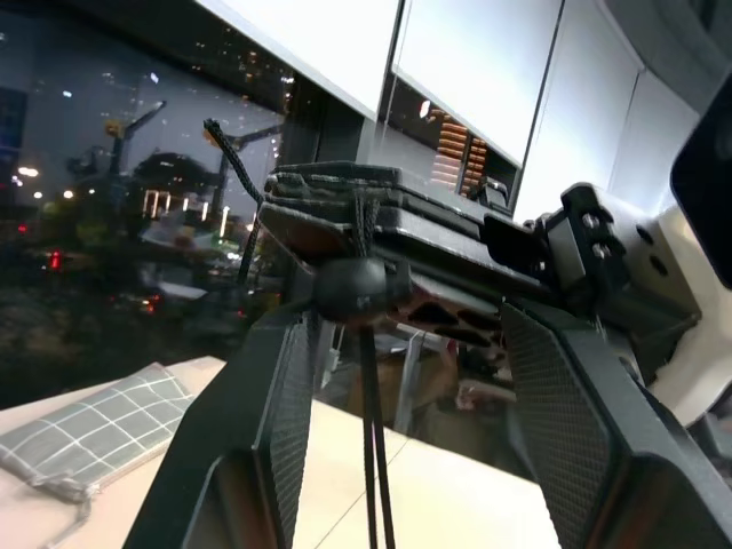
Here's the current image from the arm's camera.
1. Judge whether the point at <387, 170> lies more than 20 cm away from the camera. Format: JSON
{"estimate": false}
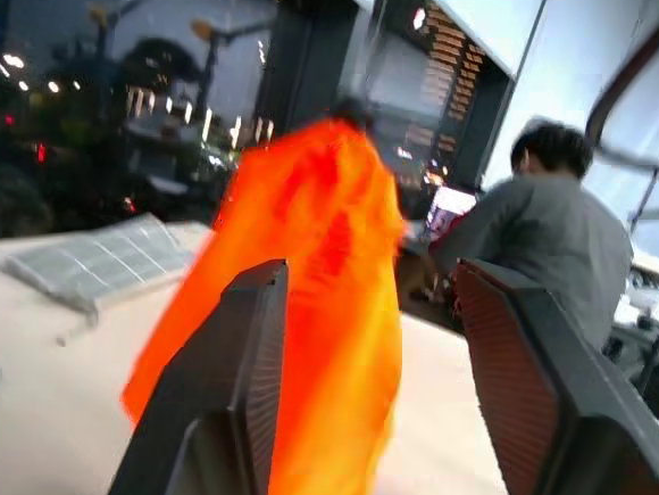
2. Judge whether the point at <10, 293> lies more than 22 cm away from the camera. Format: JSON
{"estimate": true}
